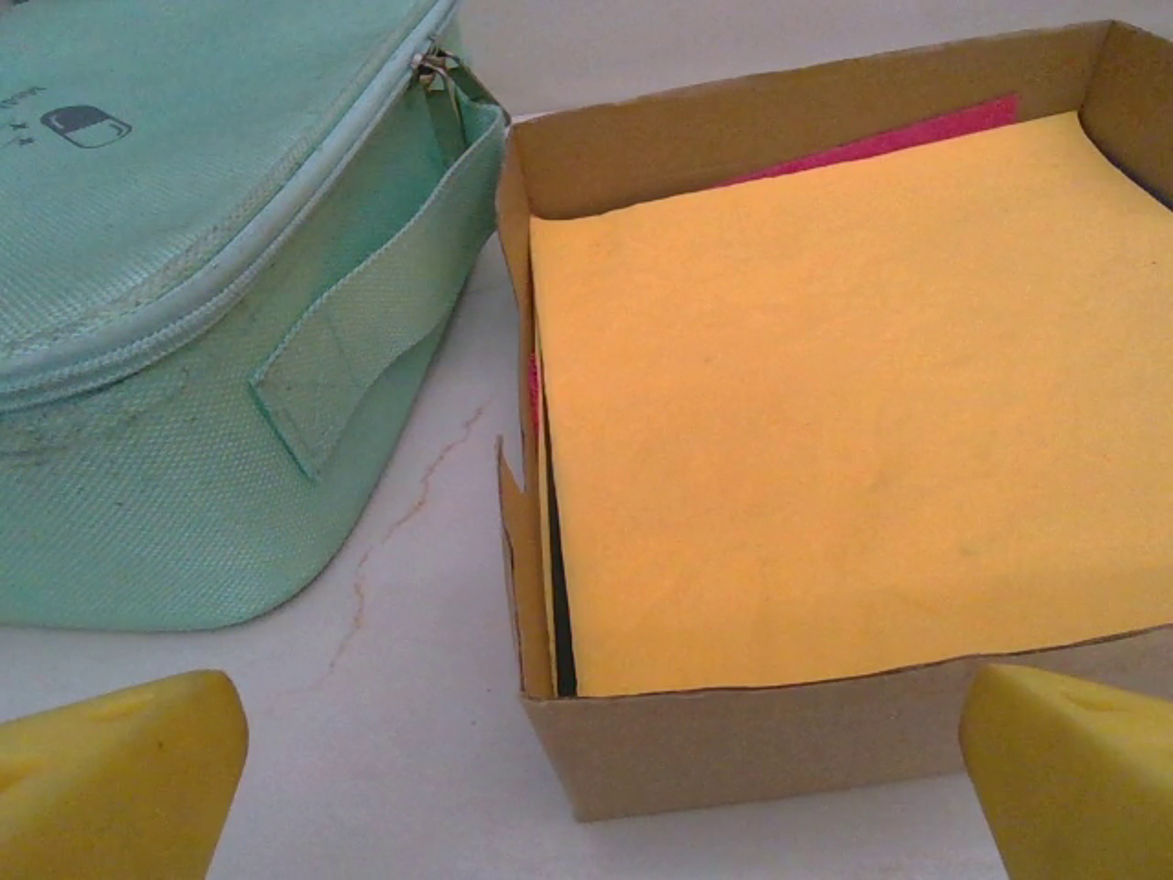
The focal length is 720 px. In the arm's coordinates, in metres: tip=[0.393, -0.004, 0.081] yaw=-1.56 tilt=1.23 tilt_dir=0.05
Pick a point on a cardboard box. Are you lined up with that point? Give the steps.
Cardboard box: at (770, 743)
Going straight down, the gripper lands at: (637, 856)
Gap right in the image: about 0.025 m
Gap up in the image: about 0.008 m
Image right, in the arm's axes = (cos(yaw), sin(yaw)) = (cos(-1.56), sin(-1.56)) = (0.011, -1.000)
Image up, in the arm's axes = (-sin(yaw), cos(yaw)) = (1.000, 0.011)
Move = gap right * image right + gap up * image up = 0.025 * (0.011, -1.000) + 0.008 * (1.000, 0.011) = (0.008, -0.025) m
Goal = tip + move = (0.393, -0.004) + (0.008, -0.025) = (0.401, -0.029) m
Length of the move = sqrt(0.008^2 + (-0.025)^2) = 0.026 m
Lined up (within 0.02 m)? 0.026 >= 0.02, so no
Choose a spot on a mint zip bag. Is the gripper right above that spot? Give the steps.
Mint zip bag: at (186, 312)
Going straight down, the gripper lands at: (637, 856)
Gap right in the image: about -0.080 m
Gap up in the image: about 0.077 m
Image right, in the arm's axes = (cos(yaw), sin(yaw)) = (cos(-1.56), sin(-1.56)) = (0.011, -1.000)
Image up, in the arm's axes = (-sin(yaw), cos(yaw)) = (1.000, 0.011)
Move = gap right * image right + gap up * image up = -0.080 * (0.011, -1.000) + 0.077 * (1.000, 0.011) = (0.076, 0.081) m
Goal = tip + move = (0.393, -0.004) + (0.076, 0.081) = (0.469, 0.077) m
Length of the move = sqrt(0.076^2 + 0.081^2) = 0.111 m
Lined up (within 0.02 m)? 0.111 >= 0.02, so no
